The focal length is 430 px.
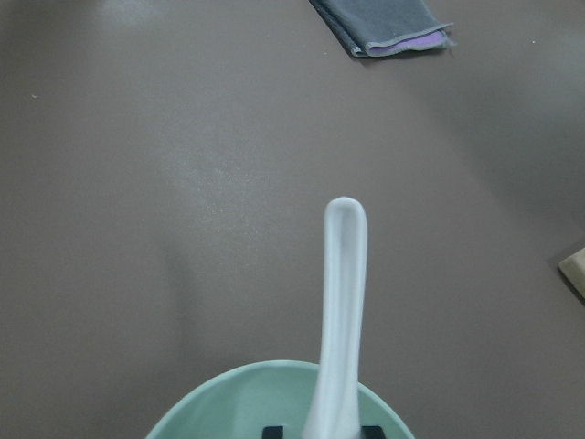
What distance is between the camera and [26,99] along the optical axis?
313mm

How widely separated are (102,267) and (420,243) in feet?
0.717

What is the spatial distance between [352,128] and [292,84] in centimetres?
6.7

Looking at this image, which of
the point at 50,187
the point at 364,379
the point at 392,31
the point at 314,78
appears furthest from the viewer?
the point at 392,31

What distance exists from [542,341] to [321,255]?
0.537 ft

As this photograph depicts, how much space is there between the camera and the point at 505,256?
0.324 meters

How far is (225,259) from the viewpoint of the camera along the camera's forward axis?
27.8 cm

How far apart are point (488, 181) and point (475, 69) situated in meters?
0.150

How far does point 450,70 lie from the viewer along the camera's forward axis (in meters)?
0.432

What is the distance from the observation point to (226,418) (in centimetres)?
20.1

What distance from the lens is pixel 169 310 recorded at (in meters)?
0.254

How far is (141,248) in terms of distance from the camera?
0.271 meters

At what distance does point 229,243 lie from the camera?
285mm

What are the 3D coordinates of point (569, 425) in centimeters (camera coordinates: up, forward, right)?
(-12.8, 26.5, 17.4)

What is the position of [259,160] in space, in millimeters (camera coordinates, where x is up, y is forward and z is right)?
(47, 325, -26)

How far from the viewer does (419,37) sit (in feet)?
1.433

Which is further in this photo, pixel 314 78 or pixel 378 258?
pixel 314 78

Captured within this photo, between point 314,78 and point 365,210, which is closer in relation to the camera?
point 365,210

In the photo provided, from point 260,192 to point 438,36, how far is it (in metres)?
0.281

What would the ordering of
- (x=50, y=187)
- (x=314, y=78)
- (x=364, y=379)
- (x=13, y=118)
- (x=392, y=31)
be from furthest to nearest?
(x=392, y=31), (x=314, y=78), (x=13, y=118), (x=50, y=187), (x=364, y=379)

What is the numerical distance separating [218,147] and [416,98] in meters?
0.198

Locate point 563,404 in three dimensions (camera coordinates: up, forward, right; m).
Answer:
(-0.117, 0.272, 0.174)

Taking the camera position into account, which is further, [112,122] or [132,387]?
[112,122]
